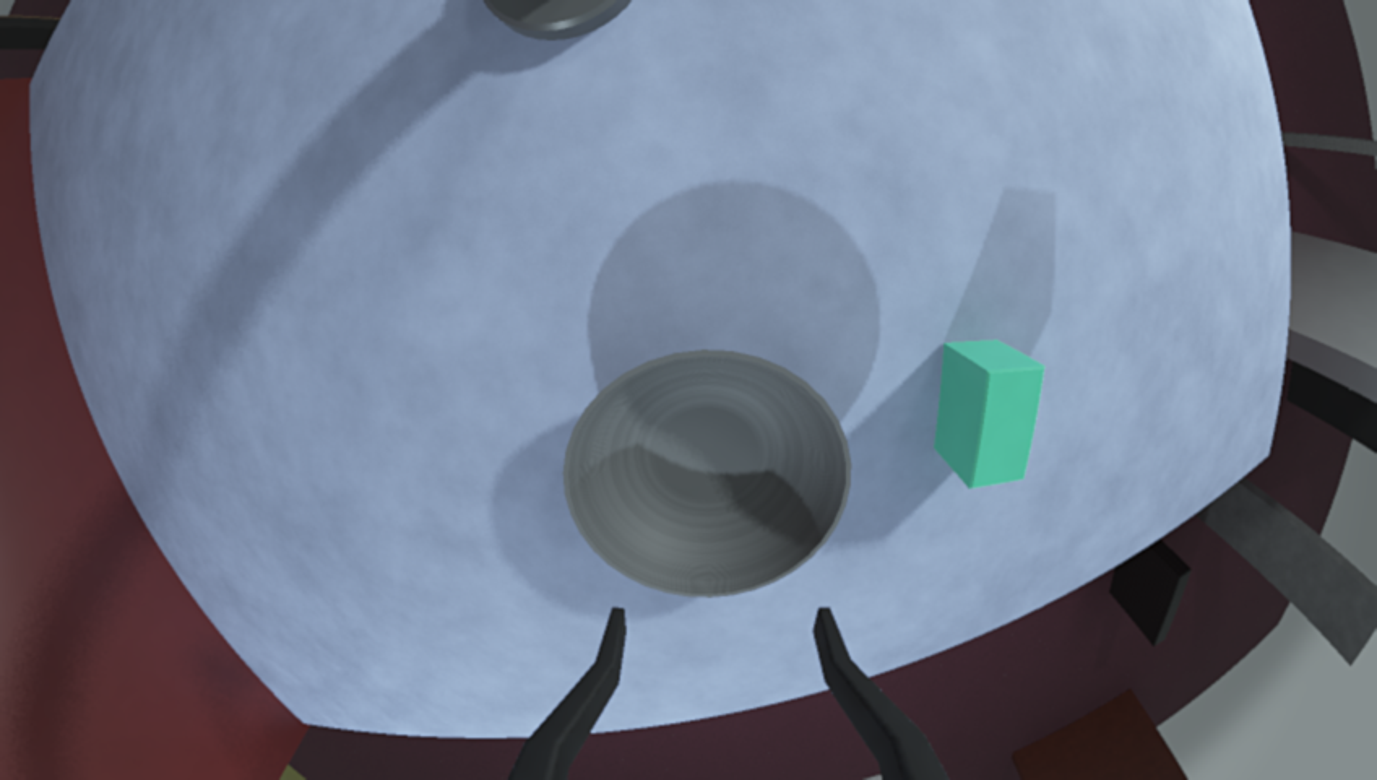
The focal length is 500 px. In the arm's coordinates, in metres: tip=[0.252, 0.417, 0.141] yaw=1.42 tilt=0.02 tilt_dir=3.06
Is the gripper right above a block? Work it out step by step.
Block: pixel (988, 411)
Where the gripper would land: (709, 413)
Gap right in the image ~ 0.146 m
Gap up in the image ~ 0.023 m
Image right, in the arm's axes = (cos(yaw), sin(yaw)) = (cos(1.42), sin(1.42)) = (0.150, 0.989)
Image up, in the arm's axes = (-sin(yaw), cos(yaw)) = (-0.989, 0.150)
Move = gap right * image right + gap up * image up = 0.146 * (0.150, 0.989) + 0.023 * (-0.989, 0.150) = (-0.001, 0.148) m
Target = tip + move = (0.252, 0.417) + (-0.001, 0.148) = (0.251, 0.565) m
Length of the move = sqrt((-0.001)**2 + 0.148**2) = 0.148 m
Lined up (within 0.02 m)? 0.148 >= 0.02, so no
